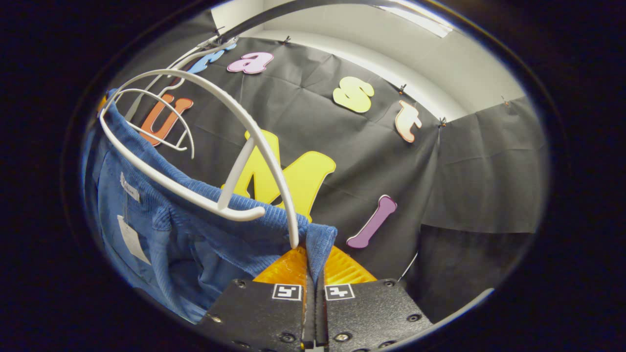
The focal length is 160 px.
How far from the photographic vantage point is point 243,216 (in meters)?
0.12

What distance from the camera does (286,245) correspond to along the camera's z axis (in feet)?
0.46

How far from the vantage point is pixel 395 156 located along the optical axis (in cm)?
65.8

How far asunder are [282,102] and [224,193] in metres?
0.57

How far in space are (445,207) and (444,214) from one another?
0.05m

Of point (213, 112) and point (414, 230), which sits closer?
point (213, 112)

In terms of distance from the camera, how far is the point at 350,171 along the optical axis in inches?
23.18

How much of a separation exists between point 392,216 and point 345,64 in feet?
3.15

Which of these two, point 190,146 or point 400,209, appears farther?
point 400,209

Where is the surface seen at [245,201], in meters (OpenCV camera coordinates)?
(-0.062, 0.022, 0.131)

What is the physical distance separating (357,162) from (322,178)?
0.17 meters

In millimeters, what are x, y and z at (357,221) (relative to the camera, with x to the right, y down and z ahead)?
(171, 187, 583)

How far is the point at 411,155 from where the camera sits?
2.272 ft

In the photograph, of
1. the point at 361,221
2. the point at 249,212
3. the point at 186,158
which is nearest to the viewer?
the point at 249,212

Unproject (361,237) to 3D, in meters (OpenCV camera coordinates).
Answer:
(0.194, 0.268, 0.585)

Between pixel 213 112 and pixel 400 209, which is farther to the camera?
pixel 400 209

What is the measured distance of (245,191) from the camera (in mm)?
495

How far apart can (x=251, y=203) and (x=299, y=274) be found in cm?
8.0

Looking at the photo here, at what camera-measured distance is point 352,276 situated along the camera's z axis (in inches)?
3.07

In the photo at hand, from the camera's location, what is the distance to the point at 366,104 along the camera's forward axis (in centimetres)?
64.6

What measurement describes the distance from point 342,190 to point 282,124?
1.163 feet

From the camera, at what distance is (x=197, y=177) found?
1.476 feet

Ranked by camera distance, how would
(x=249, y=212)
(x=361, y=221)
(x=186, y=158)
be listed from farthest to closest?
(x=361, y=221) > (x=186, y=158) > (x=249, y=212)
